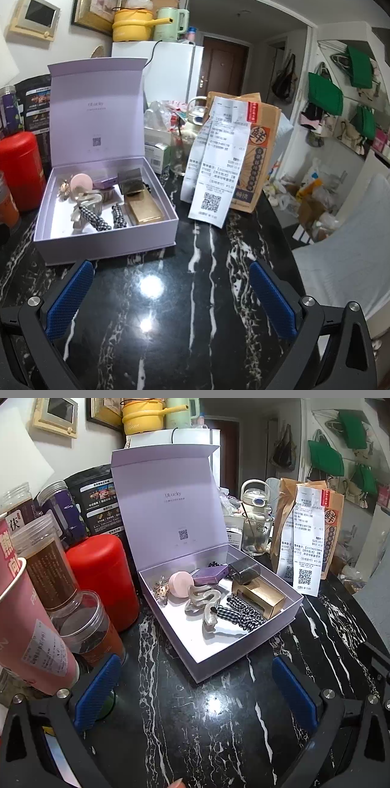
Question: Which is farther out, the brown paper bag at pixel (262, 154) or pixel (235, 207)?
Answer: Pixel (235, 207)

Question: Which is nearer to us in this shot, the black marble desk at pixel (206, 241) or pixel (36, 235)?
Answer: Pixel (36, 235)

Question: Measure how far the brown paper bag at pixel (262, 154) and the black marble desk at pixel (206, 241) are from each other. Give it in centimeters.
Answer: 19.3 cm

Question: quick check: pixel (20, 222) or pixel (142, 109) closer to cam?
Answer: Pixel (20, 222)

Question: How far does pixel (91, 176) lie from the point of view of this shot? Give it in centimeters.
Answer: 38.8 cm

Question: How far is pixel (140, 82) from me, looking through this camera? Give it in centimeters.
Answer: 38.3 cm

